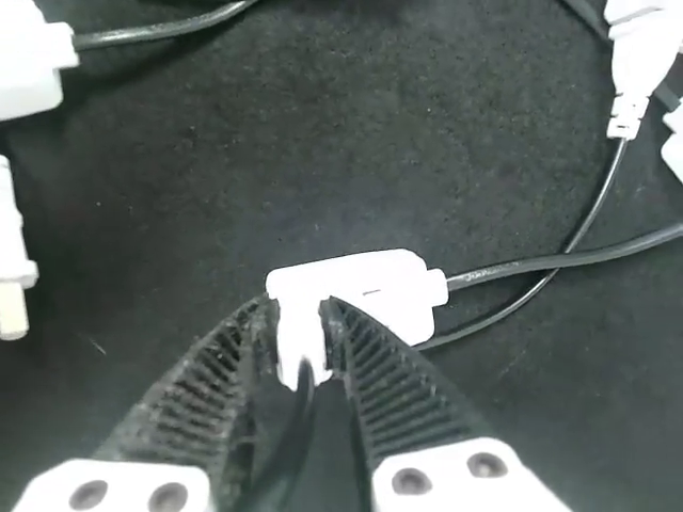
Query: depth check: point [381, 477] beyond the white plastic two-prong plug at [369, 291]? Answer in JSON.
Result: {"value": false}
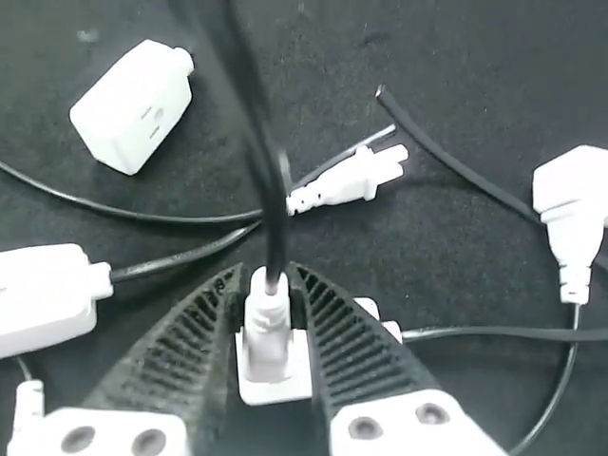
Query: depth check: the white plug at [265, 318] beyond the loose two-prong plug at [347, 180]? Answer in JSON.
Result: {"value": false}
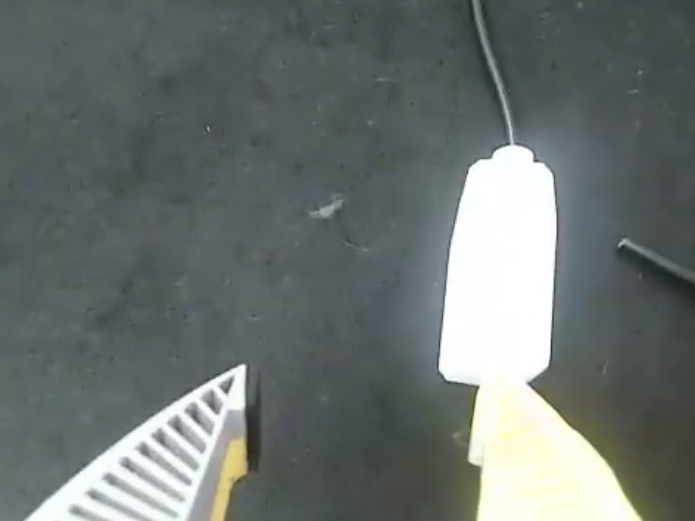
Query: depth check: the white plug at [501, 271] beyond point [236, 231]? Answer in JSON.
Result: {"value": false}
